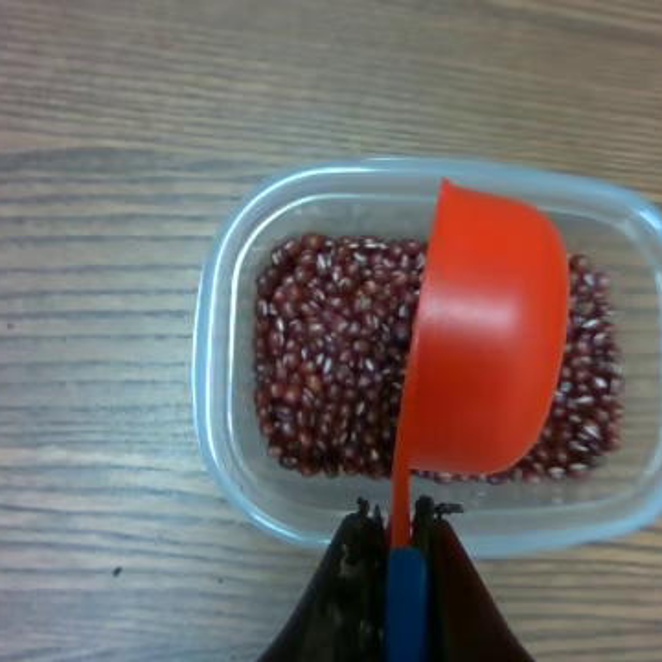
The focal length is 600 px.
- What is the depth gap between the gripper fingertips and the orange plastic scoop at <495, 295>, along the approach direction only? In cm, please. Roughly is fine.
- 4 cm.
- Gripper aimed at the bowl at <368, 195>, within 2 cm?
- No.
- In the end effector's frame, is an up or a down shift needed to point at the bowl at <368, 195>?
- Up.
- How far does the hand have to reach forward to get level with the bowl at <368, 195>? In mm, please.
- 116 mm.
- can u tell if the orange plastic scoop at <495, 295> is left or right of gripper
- Right.
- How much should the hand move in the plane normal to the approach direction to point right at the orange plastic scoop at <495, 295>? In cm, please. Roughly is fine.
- Right by 2 cm / up by 3 cm.
